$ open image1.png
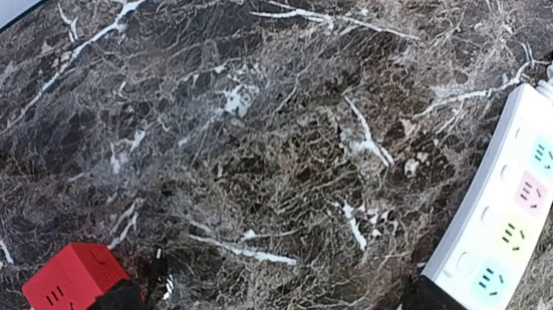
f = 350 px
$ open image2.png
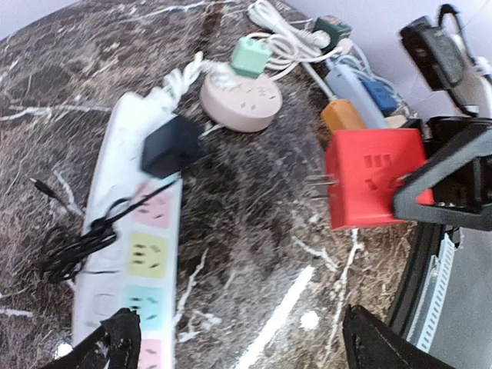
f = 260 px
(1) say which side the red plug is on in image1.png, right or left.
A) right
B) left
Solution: B) left
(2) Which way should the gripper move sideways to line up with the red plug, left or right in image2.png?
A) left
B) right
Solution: B) right
